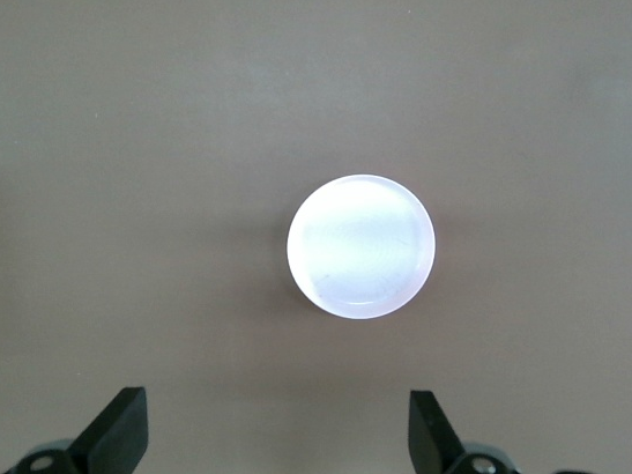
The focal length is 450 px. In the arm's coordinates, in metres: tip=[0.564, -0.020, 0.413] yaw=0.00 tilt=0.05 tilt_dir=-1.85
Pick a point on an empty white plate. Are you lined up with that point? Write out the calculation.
Empty white plate: at (359, 246)
Where the gripper would land: (304, 231)
Error right in the picture: about 0.071 m
Error up in the picture: about -0.022 m
Picture right, in the arm's axes = (cos(yaw), sin(yaw)) = (cos(0.00), sin(0.00)) = (1.000, 0.000)
Picture up, in the arm's axes = (-sin(yaw), cos(yaw)) = (0.000, 1.000)
Move = error right * picture right + error up * picture up = 0.071 * (1.000, 0.000) + (-0.022) * (0.000, 1.000) = (0.071, -0.022) m
Target = tip + move = (0.564, -0.020) + (0.071, -0.022) = (0.635, -0.042) m
Length of the move = sqrt(0.071^2 + (-0.022)^2) = 0.074 m
Lined up (within 0.02 m)? 0.074 >= 0.02, so no
